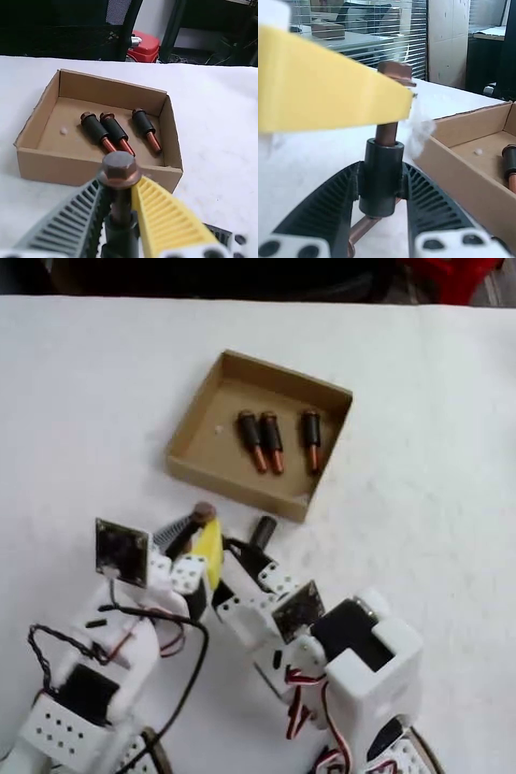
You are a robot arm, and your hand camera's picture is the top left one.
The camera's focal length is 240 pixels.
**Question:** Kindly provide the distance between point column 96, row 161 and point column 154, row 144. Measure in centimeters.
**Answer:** 11.5 centimeters.

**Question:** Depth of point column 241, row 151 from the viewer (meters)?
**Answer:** 0.357 meters.

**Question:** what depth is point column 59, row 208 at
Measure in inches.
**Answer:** 3.8 inches.

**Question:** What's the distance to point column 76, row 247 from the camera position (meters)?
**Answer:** 0.082 meters.

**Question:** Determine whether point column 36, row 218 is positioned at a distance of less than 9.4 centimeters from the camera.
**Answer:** No.

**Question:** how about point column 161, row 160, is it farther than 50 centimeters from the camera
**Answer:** No.

